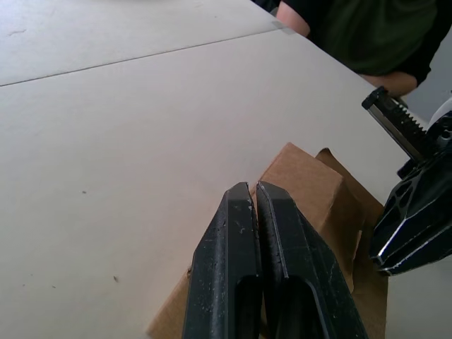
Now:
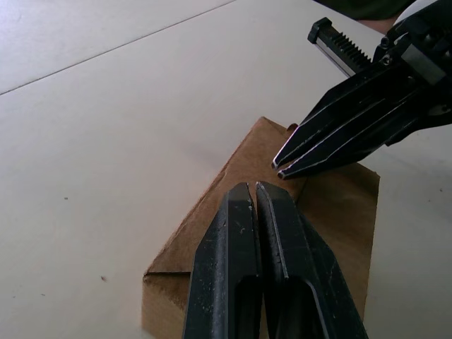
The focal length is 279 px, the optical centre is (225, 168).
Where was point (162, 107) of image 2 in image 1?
[181, 120]
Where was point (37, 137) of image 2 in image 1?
[59, 128]
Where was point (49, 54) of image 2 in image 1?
[78, 51]
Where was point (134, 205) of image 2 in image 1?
[150, 209]
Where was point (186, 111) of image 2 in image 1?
[204, 127]
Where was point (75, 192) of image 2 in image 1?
[93, 188]
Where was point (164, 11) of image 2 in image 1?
[189, 32]
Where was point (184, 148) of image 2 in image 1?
[200, 162]
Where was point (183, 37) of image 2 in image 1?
[206, 58]
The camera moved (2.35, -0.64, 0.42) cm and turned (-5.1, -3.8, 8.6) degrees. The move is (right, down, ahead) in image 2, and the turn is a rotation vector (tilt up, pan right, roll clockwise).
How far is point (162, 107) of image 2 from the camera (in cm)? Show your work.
In image 1: (181, 120)
Lens distortion: small
Corrected for the turn = (181, 120) rotated by (5.1, 3.8, -8.6) degrees = (191, 100)
Parallax in x = 191 - 162 = 29 px
Pixels from centre = 191 - 225 = -34 px
Depth = (focal length * move right - pixels from centre * move ahead) / parallax = (279 * 2.35 - (-34) * 0.42) / 29 = (655.65 - (-14.28)) / 29 = 669.93 / 29 = 23.1 cm
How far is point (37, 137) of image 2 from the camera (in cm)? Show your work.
In image 1: (59, 128)
Lens distortion: small
Corrected for the turn = (59, 128) rotated by (5.1, 3.8, -8.6) degrees = (75, 128)
Parallax in x = 75 - 37 = 38 px
Pixels from centre = 75 - 225 = -150 px
Depth = (focal length * move right - pixels from centre * move ahead) / parallax = (279 * 2.35 - (-150) * 0.42) / 38 = (655.65 - (-63)) / 38 = 718.65 / 38 = 18.9 cm
